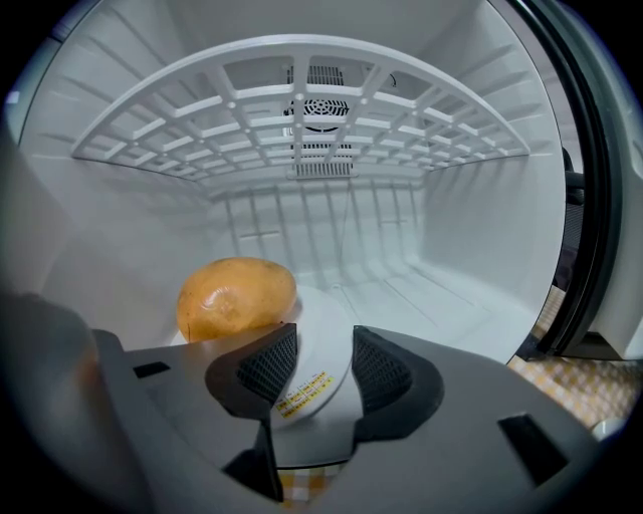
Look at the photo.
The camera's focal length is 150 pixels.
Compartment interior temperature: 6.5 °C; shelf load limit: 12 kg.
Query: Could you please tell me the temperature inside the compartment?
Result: 6.5 °C
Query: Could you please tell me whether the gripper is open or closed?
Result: The gripper is open, with a gap between its two fingers.
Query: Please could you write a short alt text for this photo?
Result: A gripper reaches into a white compartment holding a single yellow-orange item.
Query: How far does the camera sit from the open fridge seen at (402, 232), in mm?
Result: 244
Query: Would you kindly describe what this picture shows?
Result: A gripper with two dark fingers reaches into a white, mostly empty fridge-like compartment that has a slatted shelf above and a rounded yellow-orange item resting on a white surface below.
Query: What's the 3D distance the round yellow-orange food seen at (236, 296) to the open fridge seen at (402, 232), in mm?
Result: 256
